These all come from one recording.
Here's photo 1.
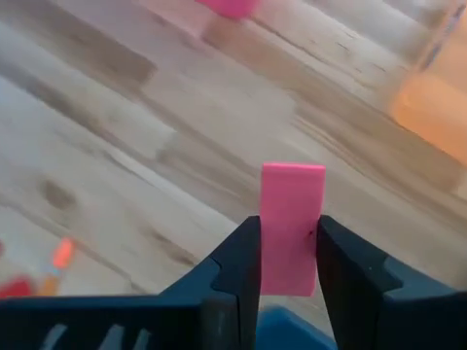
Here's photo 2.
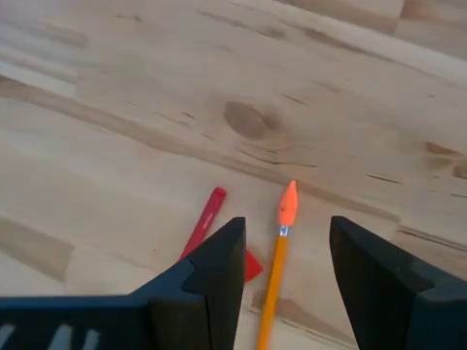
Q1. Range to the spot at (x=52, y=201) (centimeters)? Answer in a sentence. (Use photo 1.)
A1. The image puts the spot at (x=52, y=201) at a depth of 30.0 cm.

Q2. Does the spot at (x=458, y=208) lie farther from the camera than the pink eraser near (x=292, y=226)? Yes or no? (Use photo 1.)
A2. Yes

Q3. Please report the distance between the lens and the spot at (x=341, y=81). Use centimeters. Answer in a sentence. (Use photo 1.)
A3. Looking through the camera, the spot at (x=341, y=81) is about 30.0 cm away.

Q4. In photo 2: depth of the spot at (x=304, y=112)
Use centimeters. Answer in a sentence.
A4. Relative to the camera, the spot at (x=304, y=112) sits at a depth of 17.2 cm.

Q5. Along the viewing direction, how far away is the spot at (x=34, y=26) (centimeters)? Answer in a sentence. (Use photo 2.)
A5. Relative to the camera, the spot at (x=34, y=26) sits at a depth of 19.8 cm.

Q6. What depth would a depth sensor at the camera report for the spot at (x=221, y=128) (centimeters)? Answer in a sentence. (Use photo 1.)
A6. The image puts the spot at (x=221, y=128) at a depth of 30.0 cm.

